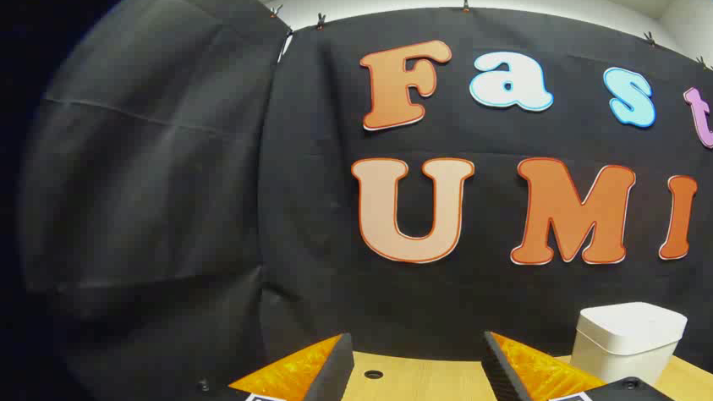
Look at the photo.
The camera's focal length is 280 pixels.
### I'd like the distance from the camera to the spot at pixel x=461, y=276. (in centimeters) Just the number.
62.4

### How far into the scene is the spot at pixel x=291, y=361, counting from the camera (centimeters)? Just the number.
10.8

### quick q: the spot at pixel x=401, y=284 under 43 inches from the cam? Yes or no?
yes

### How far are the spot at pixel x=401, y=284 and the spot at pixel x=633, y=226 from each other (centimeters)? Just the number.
66.3

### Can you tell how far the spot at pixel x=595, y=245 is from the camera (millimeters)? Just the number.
466

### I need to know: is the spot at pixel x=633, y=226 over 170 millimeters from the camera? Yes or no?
yes

